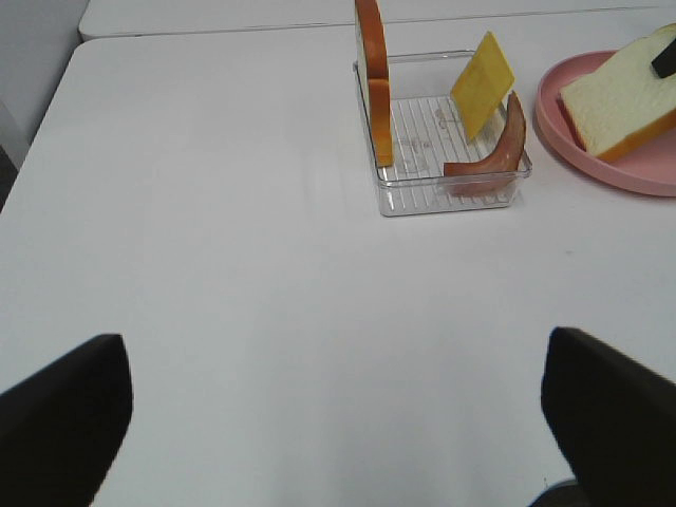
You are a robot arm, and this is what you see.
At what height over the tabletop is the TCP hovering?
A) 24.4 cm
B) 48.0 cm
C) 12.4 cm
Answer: A) 24.4 cm
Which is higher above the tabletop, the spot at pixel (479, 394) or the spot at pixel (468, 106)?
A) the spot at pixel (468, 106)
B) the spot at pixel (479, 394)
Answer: A) the spot at pixel (468, 106)
